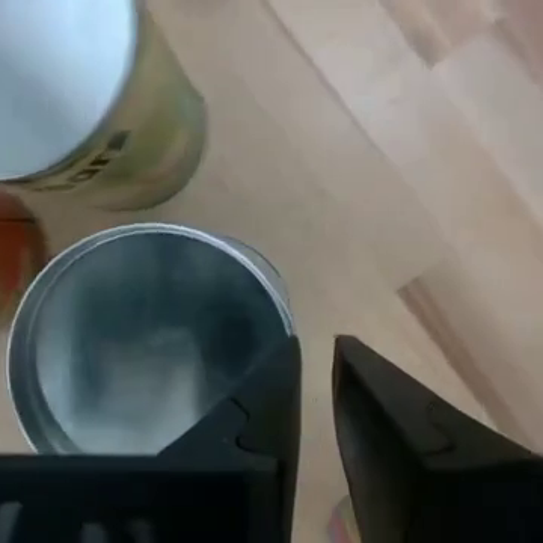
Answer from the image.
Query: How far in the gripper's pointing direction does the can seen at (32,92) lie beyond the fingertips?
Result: 2.3 cm
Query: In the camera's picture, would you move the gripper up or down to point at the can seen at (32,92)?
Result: up
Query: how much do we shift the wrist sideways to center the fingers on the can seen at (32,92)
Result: 6.6 cm to the left
